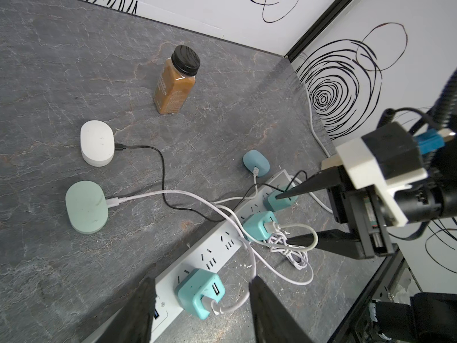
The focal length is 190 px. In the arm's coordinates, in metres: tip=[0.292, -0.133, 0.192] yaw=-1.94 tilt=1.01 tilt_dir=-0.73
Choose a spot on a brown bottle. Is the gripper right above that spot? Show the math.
Brown bottle: pixel (177, 79)
Where the gripper would land: (129, 276)
Error right in the picture ≈ 0.017 m
Error up in the picture ≈ 0.253 m
Picture right, in the arm's axes = (cos(yaw), sin(yaw)) = (cos(-1.94), sin(-1.94)) = (-0.361, -0.933)
Picture up, in the arm's axes = (-sin(yaw), cos(yaw)) = (0.933, -0.361)
Move = error right × picture right + error up × picture up = 0.017 × (-0.361, -0.933) + 0.253 × (0.933, -0.361) = (0.230, -0.107) m
Target = tip + move = (0.292, -0.133) + (0.230, -0.107) = (0.522, -0.240) m
Distance to move = √(0.230² + (-0.107)²) = 0.254 m
Lined up (within 0.02 m)? 0.254 ≥ 0.02, so no
